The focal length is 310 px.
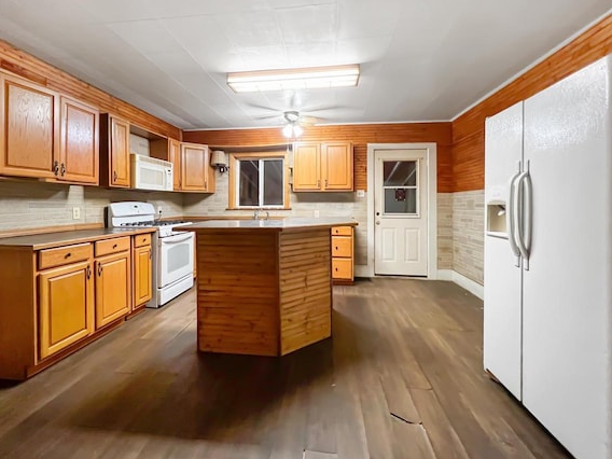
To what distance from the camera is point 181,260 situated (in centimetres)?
394

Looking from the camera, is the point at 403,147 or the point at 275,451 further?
the point at 403,147

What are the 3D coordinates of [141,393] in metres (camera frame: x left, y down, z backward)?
(1.02, 1.01, -1.94)

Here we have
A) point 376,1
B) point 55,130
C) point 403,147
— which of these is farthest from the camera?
point 403,147

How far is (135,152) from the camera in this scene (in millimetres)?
4026

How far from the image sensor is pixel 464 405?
190 centimetres

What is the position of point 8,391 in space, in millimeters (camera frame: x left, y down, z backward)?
(1881, 1019, -1937)

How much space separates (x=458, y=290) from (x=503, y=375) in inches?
98.9

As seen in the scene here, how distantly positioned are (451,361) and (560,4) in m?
2.50

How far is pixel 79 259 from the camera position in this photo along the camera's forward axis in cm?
238

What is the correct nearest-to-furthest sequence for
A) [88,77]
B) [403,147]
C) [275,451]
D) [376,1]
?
[275,451] < [376,1] < [88,77] < [403,147]

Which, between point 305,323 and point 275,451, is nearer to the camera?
point 275,451

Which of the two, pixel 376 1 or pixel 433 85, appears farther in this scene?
pixel 433 85

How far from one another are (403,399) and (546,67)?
9.74 ft

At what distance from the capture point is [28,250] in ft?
6.53

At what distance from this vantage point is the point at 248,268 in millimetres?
2430

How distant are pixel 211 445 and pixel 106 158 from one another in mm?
2806

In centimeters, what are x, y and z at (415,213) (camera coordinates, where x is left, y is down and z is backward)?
(-172, -26, -503)

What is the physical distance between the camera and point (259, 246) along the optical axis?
241 cm

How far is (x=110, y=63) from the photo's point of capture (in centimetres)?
268

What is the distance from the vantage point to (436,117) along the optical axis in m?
4.68

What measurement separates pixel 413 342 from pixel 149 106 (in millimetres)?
4058

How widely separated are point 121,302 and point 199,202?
2602 millimetres
